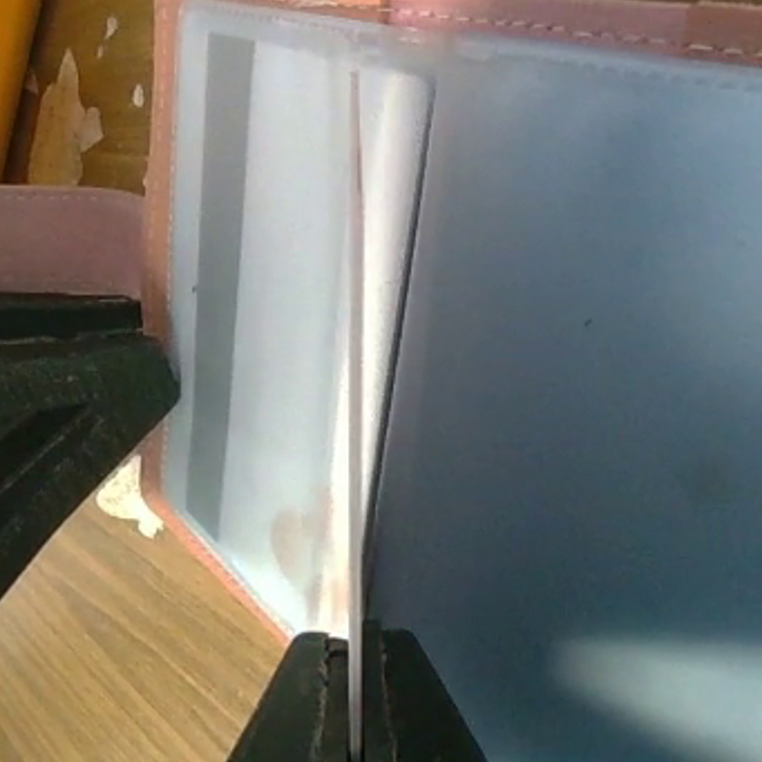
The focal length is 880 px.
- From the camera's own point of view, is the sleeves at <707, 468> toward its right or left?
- right
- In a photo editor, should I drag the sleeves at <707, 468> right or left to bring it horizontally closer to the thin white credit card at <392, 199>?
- left
